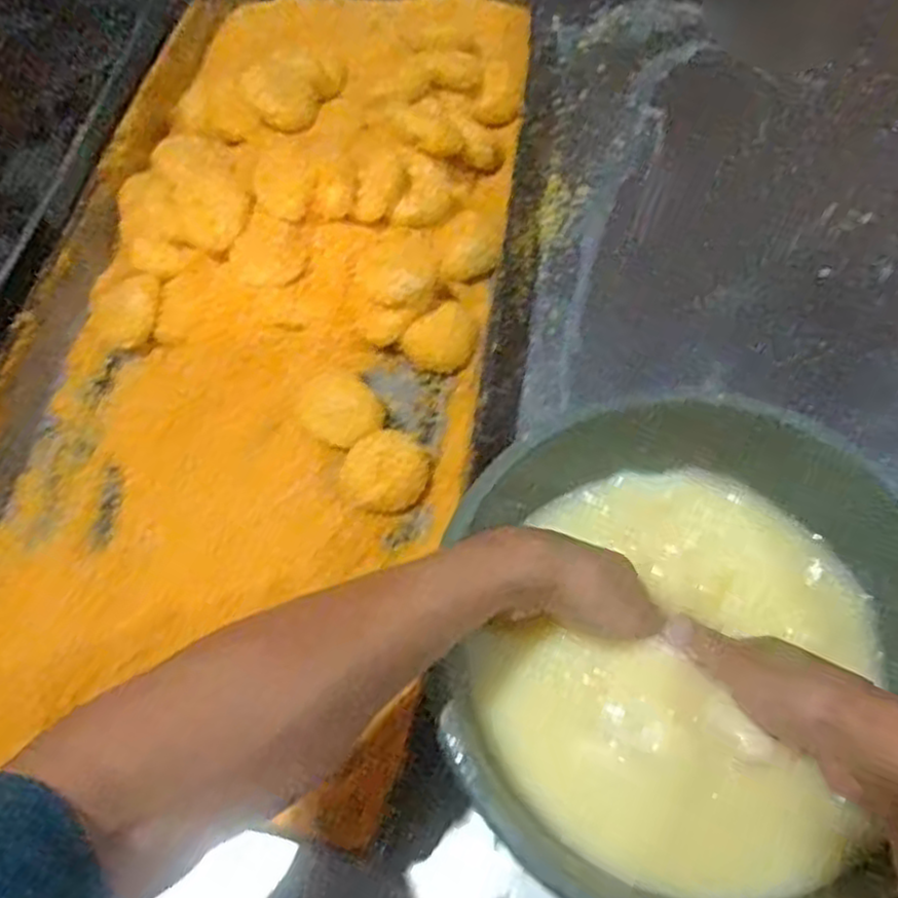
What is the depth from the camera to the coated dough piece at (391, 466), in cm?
56.0
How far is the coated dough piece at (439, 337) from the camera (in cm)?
61.2
